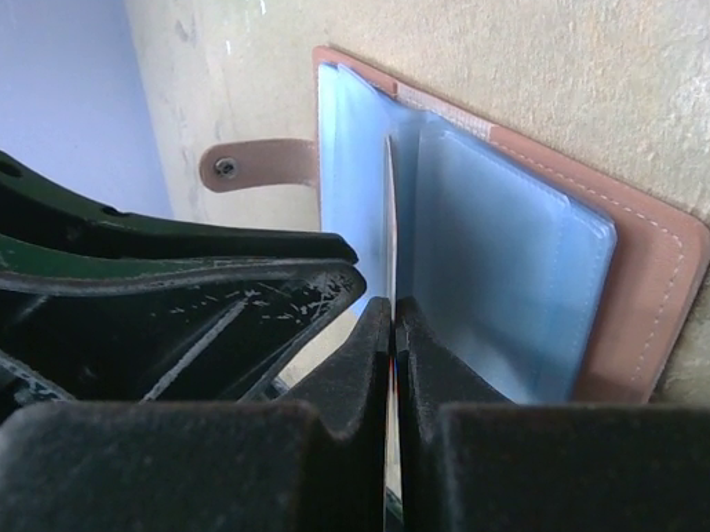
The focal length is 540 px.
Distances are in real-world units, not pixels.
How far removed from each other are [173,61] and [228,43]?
186 millimetres

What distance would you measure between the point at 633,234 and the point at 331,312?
0.096m

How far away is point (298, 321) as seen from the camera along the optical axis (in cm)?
17.0

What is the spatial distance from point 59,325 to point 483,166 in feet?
0.393

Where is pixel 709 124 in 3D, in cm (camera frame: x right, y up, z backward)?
(5.9, 2.3, -8.4)

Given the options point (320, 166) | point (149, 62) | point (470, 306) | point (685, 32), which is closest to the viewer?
point (685, 32)

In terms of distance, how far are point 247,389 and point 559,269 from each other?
10.1 centimetres

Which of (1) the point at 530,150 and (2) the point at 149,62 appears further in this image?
(2) the point at 149,62

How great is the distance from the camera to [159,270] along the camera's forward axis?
0.153 metres

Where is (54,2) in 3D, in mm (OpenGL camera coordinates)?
(-347, 306, -641)

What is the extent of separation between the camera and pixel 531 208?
12.1 centimetres

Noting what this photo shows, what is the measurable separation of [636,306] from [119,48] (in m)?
0.719

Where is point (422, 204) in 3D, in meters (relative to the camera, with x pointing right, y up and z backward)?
(0.020, 0.018, -0.162)

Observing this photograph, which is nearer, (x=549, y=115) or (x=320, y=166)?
(x=549, y=115)

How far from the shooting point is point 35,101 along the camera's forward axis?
0.648 metres

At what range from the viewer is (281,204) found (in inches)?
11.84

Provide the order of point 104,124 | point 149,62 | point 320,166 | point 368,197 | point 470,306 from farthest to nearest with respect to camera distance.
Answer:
point 104,124
point 149,62
point 320,166
point 368,197
point 470,306

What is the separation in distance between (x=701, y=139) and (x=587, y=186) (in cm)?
2.6

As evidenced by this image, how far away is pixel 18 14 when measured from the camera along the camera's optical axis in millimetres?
628

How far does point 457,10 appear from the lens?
0.437 ft

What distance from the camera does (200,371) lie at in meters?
0.167

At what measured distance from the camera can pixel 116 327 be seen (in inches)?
6.14
